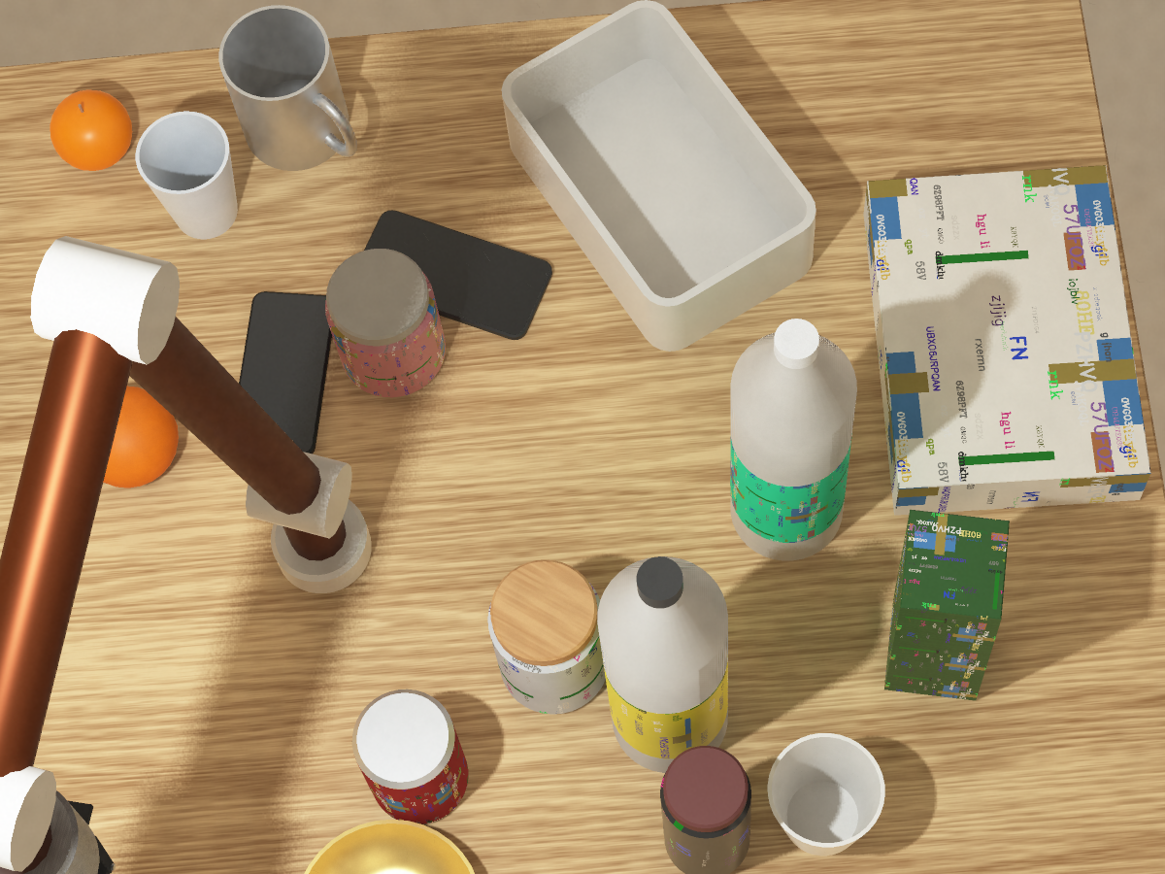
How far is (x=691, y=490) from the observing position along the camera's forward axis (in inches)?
77.14

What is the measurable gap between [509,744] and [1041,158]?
65.7 centimetres

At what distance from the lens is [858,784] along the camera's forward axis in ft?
6.00

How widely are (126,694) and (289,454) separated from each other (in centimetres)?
31.6

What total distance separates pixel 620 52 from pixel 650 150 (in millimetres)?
86

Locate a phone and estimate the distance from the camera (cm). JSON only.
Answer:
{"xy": [288, 361], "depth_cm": 201.3}

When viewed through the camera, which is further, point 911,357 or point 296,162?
point 296,162

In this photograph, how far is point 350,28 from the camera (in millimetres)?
2886

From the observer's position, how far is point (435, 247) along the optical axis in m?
2.05

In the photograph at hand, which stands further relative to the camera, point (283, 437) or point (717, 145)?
point (717, 145)

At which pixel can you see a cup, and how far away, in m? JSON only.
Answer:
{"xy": [825, 792], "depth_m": 1.855}

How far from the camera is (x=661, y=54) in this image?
82.47 inches

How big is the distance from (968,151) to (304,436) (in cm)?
59.6

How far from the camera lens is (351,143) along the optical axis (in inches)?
79.71

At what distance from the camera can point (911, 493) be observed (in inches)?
74.84

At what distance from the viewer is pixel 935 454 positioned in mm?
1898

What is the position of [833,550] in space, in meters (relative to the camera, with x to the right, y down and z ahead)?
(0.195, 0.088, 1.934)

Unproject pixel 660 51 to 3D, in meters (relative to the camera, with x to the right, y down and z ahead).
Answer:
(0.066, -0.323, 2.092)

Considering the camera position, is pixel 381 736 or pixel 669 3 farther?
pixel 669 3
